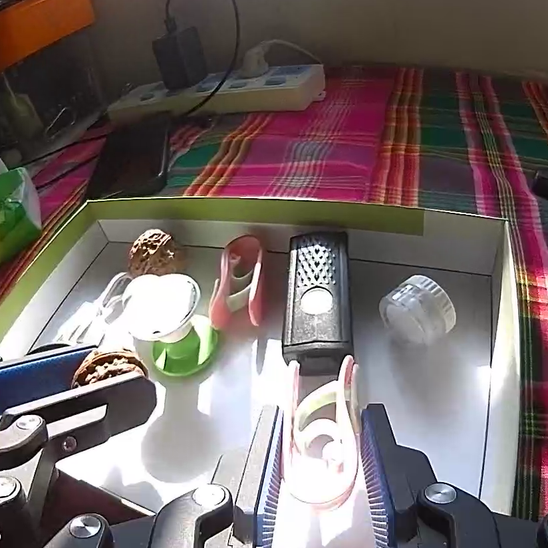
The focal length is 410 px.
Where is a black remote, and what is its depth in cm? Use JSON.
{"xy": [315, 337], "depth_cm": 15.2}
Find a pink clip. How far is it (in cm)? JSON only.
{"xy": [238, 289], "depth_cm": 18.9}
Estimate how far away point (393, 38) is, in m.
0.394
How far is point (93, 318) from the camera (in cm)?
19.7
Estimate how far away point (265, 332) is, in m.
0.183
